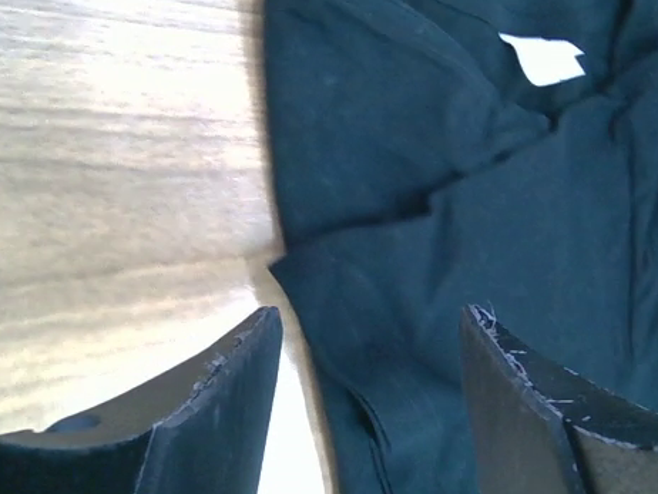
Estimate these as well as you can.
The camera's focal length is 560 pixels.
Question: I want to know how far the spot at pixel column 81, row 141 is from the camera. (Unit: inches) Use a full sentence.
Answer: The spot at pixel column 81, row 141 is at a depth of 6.3 inches.

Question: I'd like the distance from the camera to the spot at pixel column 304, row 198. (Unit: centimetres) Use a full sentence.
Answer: From where the picture was taken, the spot at pixel column 304, row 198 is about 18.9 centimetres away.

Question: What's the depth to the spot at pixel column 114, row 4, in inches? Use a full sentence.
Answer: The spot at pixel column 114, row 4 sits 6.4 inches from the camera.

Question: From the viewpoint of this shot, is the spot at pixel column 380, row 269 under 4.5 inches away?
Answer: no

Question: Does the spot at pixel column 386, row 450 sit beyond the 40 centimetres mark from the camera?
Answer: no

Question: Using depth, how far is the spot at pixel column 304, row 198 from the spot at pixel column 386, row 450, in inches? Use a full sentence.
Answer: The vector from the spot at pixel column 304, row 198 to the spot at pixel column 386, row 450 has a length of 3.6 inches.

